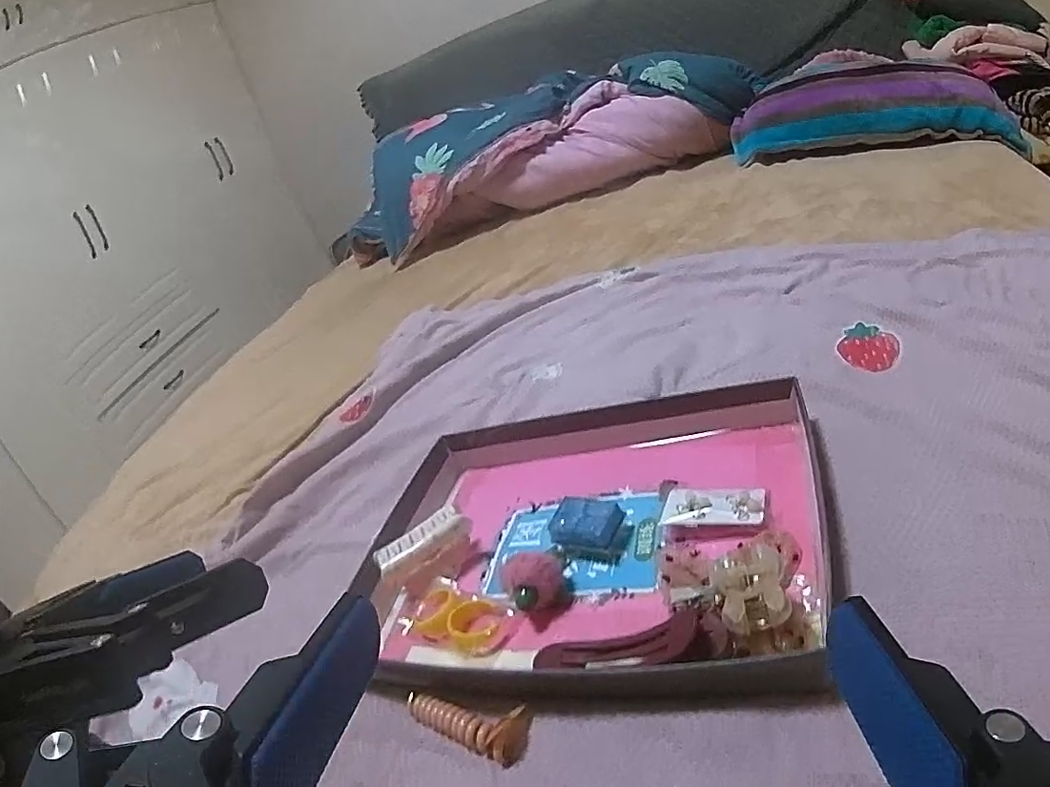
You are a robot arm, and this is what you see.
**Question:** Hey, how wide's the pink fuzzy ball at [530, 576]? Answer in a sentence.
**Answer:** The breadth of the pink fuzzy ball at [530, 576] is about 3.7 cm.

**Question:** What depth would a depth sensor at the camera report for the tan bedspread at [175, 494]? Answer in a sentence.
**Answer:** The tan bedspread at [175, 494] has a depth from the camera of 76.3 cm.

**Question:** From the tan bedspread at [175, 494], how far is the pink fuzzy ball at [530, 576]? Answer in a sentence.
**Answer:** The estimated distance from the pink fuzzy ball at [530, 576] to the tan bedspread at [175, 494] is 77.3 cm.

